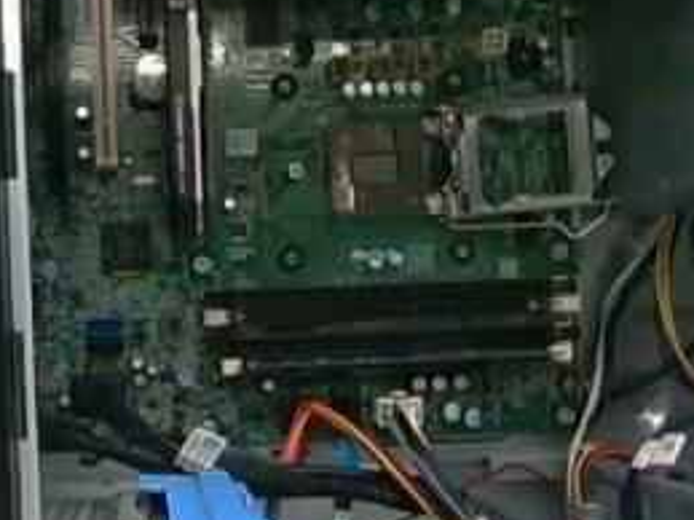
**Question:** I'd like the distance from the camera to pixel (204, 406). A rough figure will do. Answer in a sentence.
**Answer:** The depth of pixel (204, 406) is 45 centimetres.

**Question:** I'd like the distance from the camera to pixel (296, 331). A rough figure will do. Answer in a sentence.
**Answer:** The depth of pixel (296, 331) is 46 centimetres.

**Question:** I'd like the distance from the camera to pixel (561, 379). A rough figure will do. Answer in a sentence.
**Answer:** The depth of pixel (561, 379) is 48 centimetres.

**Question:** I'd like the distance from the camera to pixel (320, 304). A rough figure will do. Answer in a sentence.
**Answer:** The depth of pixel (320, 304) is 46 centimetres.

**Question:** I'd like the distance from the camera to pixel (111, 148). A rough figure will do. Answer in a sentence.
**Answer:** The depth of pixel (111, 148) is 44 centimetres.

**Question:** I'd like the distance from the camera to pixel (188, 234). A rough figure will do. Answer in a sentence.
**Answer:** The depth of pixel (188, 234) is 45 centimetres.

